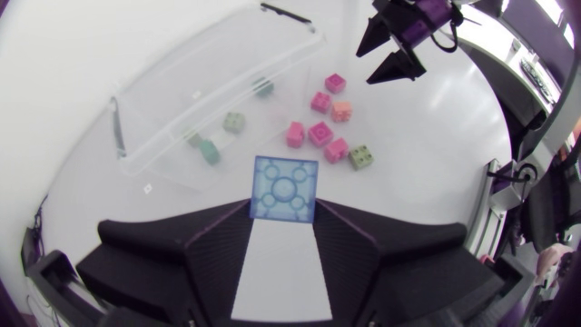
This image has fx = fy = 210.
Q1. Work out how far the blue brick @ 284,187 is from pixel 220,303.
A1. about 2.5 in

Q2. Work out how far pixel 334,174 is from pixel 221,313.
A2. about 11.1 in

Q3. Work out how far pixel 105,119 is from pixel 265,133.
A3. about 20.3 in

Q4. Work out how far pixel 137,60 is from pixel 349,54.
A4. about 23.9 in

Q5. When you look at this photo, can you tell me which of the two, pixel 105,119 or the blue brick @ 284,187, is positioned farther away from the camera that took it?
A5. pixel 105,119

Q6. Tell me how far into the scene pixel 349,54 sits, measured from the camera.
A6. about 17.9 in

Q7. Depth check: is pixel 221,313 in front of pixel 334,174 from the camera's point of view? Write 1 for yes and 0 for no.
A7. 1

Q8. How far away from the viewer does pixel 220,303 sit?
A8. about 2.3 in

